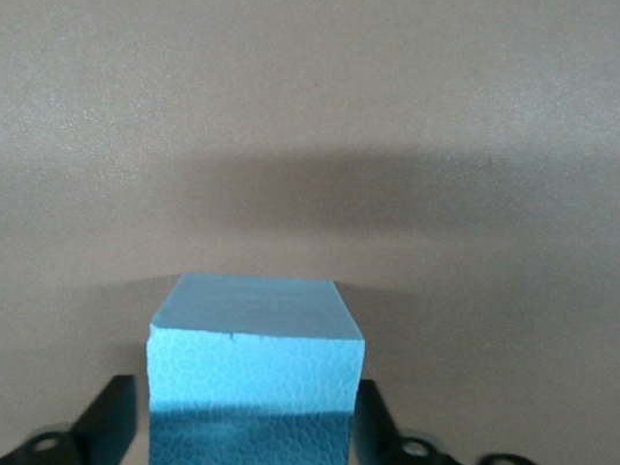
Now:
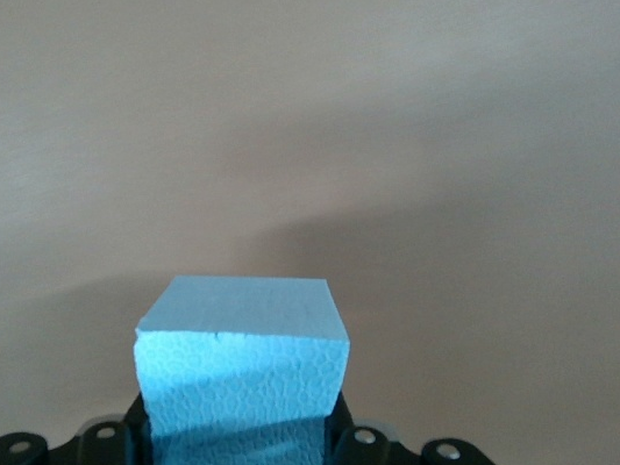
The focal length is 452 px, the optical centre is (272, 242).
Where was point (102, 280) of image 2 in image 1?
[561, 279]
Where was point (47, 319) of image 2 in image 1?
[465, 313]
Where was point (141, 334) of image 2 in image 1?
moved
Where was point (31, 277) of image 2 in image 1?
[471, 248]
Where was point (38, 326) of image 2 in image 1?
[450, 320]
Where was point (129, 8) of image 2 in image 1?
out of view
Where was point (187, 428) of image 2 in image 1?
moved
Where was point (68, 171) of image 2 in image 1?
[584, 109]
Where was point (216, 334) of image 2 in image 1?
moved
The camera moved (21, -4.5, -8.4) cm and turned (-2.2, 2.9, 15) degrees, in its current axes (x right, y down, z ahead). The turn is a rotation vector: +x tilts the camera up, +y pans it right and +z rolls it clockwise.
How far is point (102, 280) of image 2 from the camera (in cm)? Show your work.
Match in image 1: (561, 279)
Lens distortion: small
Corrected for the turn = (561, 279) rotated by (2.2, -2.9, -15) degrees = (528, 190)
Shift in x = 528 - 102 = 426 px
Pixels from centre = 528 - 272 = 256 px
Depth = (focal length * move right - pixels from centre * move ahead) / shift = (452 * 21 - 256 * (-8.4)) / 426 = (9492 - (-2150.4)) / 426 = 11642.4 / 426 = 27.3 cm
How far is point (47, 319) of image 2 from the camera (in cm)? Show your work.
Match in image 1: (465, 313)
Lens distortion: small
Corrected for the turn = (465, 313) rotated by (2.2, -2.9, -15) degrees = (447, 246)
Shift in x = 447 - 47 = 400 px
Pixels from centre = 447 - 272 = 175 px
Depth = (focal length * move right - pixels from centre * move ahead) / shift = (452 * 21 - 175 * (-8.4)) / 400 = (9492 - (-1470)) / 400 = 10962 / 400 = 27.4 cm
